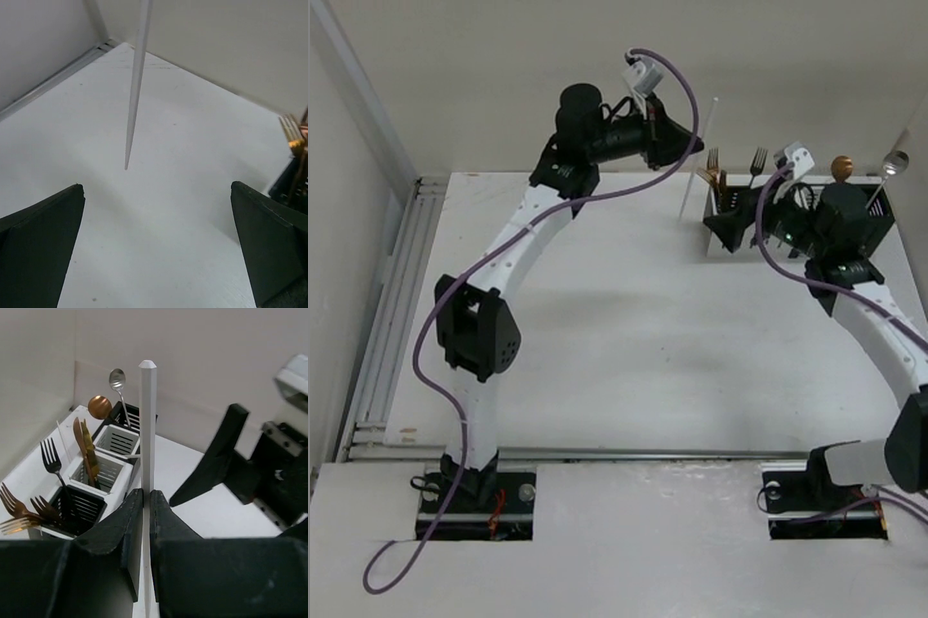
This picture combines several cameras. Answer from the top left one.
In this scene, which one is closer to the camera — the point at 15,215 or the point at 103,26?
the point at 15,215

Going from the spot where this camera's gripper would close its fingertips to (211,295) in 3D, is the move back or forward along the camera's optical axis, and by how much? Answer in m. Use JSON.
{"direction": "forward", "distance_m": 0.208}

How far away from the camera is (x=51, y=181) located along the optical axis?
0.535 metres

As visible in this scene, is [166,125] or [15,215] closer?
[15,215]

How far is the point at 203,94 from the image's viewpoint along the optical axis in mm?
601

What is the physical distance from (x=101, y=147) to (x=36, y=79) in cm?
45.6

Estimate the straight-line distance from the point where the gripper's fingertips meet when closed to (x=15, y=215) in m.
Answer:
0.075

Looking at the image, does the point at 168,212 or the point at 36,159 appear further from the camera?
the point at 36,159

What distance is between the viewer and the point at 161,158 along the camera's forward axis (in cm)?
51.6

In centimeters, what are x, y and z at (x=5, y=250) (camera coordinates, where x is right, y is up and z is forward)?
(-4.5, -2.9, 7.9)

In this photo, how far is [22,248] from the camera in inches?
3.45

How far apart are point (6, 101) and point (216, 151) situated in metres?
0.684

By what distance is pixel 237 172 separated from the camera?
0.465 meters

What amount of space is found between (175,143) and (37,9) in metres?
0.588

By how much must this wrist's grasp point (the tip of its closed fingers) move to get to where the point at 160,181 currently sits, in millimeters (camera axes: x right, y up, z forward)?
(10, -32, 336)

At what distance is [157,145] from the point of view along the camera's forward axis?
1.767ft

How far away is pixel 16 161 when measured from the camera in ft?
1.923

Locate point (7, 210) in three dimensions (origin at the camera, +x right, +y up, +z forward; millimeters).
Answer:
(-291, -113, 512)

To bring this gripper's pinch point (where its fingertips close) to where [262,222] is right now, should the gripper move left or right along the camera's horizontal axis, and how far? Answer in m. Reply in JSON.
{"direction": "right", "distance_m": 0.041}

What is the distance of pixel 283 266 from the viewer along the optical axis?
0.081 m

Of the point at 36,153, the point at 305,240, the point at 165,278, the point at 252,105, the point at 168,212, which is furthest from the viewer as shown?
the point at 36,153

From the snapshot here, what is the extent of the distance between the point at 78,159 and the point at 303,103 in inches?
18.45

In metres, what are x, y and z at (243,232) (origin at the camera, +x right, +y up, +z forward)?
(0.045, -0.039, 0.124)

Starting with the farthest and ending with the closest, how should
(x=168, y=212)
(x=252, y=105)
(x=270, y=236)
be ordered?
(x=252, y=105), (x=168, y=212), (x=270, y=236)

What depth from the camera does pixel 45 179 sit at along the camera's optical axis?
0.541 m

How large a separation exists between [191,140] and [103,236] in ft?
0.835

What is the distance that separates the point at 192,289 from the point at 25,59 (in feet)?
2.583
